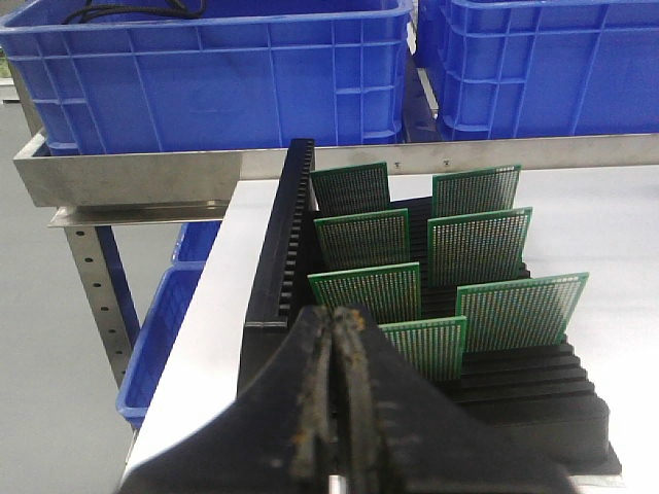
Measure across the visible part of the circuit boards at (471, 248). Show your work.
True size ≈ 6.3 cm
Opposite edges: (427, 253), (524, 243)
Apparent size = √((524 - 427)² + (253 - 243)²) = 98 px
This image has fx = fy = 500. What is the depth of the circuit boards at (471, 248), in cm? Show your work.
Distance = focal length × true size / apparent size = 500 × 6.3 / 98 = 32.1 cm
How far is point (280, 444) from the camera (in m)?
0.064
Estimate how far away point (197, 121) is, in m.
0.565
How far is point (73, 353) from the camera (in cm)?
134.4
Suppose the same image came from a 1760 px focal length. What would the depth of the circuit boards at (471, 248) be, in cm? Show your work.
Distance = focal length × true size / apparent size = 1760 × 6.3 / 98 = 113.1 cm
